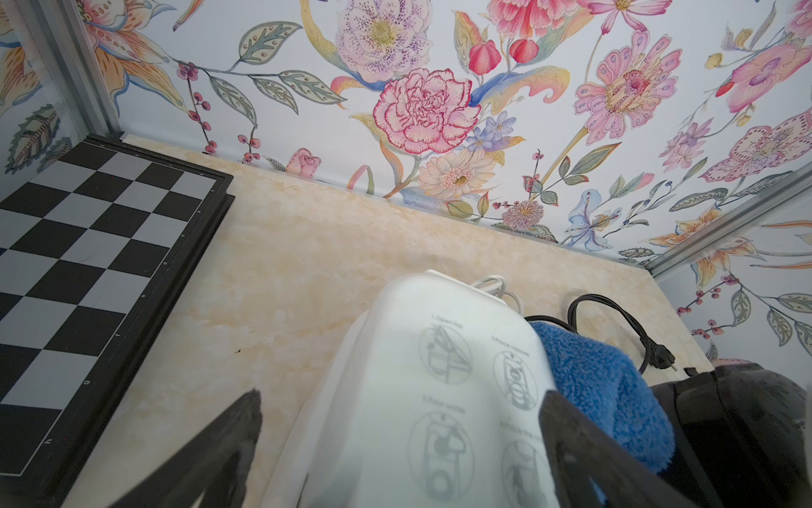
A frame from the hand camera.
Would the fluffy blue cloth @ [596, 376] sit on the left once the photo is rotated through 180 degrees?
yes

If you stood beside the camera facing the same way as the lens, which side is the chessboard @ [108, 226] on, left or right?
left

